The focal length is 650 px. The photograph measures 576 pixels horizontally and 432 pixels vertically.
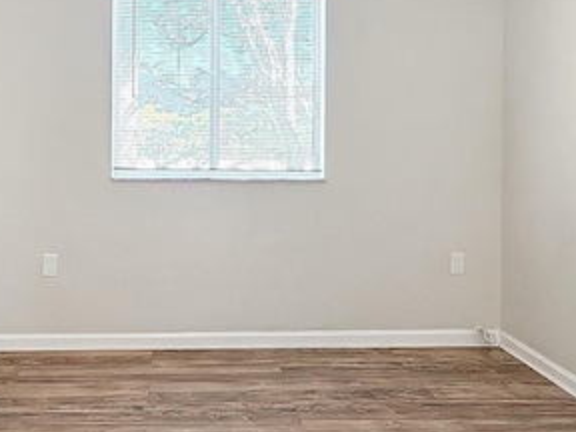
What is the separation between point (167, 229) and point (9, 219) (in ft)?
2.89

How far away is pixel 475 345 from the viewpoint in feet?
13.3

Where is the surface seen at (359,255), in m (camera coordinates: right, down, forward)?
(0.38, 0.21, 3.88)

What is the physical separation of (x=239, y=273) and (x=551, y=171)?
1.71 metres

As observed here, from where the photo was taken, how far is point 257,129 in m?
3.71

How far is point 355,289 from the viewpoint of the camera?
3899 mm

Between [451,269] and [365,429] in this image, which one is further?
[451,269]

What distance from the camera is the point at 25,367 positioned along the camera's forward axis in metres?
3.35

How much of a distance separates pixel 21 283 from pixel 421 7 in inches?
108

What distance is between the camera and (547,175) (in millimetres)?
3542

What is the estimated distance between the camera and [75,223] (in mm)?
3554

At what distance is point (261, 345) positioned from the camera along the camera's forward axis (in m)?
3.82

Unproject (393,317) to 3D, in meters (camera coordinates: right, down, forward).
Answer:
(0.57, 0.55, 3.96)

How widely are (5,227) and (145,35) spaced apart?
1.33 meters

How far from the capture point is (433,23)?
148 inches

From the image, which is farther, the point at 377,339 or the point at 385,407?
the point at 377,339

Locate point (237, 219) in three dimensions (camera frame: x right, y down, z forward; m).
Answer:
(-0.30, 0.01, 3.72)

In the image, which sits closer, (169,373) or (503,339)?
(169,373)

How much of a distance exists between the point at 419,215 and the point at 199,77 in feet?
4.87

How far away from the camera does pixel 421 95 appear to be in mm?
3812

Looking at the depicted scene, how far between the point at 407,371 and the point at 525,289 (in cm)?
80
